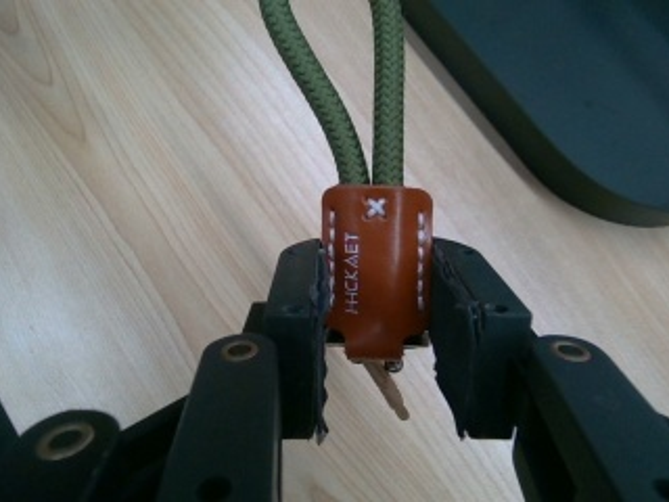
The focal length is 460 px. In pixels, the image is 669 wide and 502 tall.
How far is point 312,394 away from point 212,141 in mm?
196

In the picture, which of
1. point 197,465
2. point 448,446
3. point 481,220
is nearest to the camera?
point 197,465

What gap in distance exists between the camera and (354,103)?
9.74 inches

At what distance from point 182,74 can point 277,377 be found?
0.232 metres

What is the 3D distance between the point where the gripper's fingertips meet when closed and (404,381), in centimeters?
12.4

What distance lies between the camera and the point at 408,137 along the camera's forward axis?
24.4 cm

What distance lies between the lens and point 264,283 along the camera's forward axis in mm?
229

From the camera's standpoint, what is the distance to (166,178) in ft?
0.787

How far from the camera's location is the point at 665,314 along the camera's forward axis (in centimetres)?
22.5

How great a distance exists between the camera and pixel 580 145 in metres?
0.240

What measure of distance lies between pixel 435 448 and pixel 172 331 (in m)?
0.139

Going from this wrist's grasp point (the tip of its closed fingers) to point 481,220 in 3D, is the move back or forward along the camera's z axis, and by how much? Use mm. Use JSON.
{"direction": "forward", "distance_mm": 122}

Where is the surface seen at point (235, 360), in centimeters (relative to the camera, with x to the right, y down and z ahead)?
(-1.5, 1.6, 6.8)

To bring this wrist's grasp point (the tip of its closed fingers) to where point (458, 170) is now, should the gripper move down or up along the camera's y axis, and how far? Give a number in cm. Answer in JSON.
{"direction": "up", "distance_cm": 4.9}

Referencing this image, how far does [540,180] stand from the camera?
23.9cm

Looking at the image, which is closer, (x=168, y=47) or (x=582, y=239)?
(x=582, y=239)

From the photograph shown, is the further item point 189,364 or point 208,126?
point 208,126

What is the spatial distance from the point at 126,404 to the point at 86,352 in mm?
33

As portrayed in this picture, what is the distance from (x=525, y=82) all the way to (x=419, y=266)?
0.655 ft

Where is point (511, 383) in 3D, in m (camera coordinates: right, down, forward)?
(0.030, 0.022, 0.076)

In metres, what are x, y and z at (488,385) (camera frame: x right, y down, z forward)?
(0.026, 0.023, 0.077)

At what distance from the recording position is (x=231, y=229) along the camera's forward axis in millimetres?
234

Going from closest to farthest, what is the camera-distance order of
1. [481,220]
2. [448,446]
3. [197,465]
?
[197,465] → [448,446] → [481,220]

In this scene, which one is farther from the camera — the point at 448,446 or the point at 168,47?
the point at 168,47

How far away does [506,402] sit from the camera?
0.254 feet

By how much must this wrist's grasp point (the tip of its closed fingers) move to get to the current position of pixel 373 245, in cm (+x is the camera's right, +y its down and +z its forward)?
(-0.2, -0.7, -1.9)
